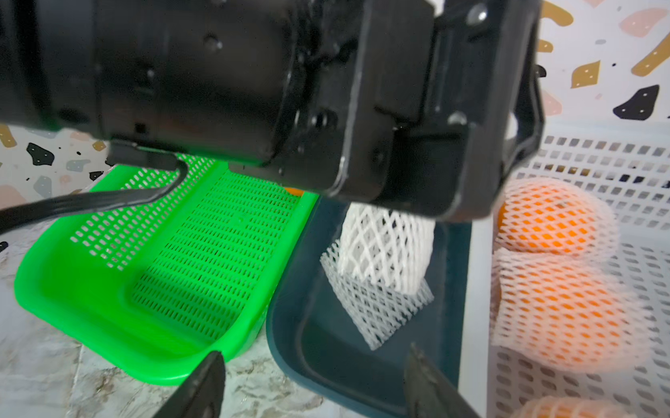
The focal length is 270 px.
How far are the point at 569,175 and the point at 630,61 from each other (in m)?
0.13

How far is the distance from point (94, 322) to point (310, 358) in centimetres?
18.6

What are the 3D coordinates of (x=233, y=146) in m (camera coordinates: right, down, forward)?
(-0.028, -0.016, 0.072)

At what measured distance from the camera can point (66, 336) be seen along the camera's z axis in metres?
0.29

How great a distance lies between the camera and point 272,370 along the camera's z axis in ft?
0.85

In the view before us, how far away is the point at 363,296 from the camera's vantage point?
0.881 ft

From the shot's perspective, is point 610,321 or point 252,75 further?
point 610,321

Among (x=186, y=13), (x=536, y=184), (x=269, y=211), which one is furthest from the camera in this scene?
(x=269, y=211)

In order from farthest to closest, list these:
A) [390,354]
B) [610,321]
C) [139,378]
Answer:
1. [390,354]
2. [610,321]
3. [139,378]

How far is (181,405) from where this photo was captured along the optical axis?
0.216 ft

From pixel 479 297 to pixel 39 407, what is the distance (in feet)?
1.38

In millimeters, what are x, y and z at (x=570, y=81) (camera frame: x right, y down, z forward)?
(276, -141, 342)

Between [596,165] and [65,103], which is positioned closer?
[65,103]

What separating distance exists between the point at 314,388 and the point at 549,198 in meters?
0.26

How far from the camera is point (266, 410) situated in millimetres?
238

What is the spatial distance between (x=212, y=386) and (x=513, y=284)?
225 millimetres

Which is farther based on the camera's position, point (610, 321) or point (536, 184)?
point (536, 184)

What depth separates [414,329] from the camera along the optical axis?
27.0 centimetres

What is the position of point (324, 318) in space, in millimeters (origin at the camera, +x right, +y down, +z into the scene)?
(-11, 106, 281)

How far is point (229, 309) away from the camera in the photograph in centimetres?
29.5

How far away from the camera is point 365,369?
9.89 inches

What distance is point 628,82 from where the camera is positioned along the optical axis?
0.32 m

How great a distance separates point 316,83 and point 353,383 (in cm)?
25.1
